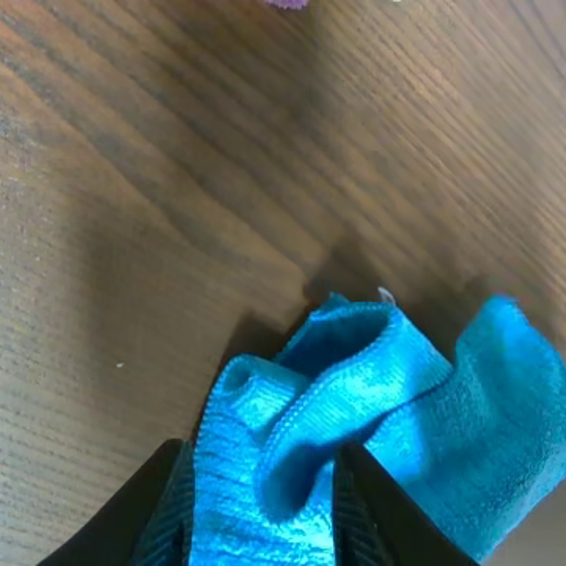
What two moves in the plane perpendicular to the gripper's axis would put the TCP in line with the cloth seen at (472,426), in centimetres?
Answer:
It's 8.9 cm to the right and 7.4 cm down.
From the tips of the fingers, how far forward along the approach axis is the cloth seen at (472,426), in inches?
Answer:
The cloth seen at (472,426) is 3.7 in ahead.
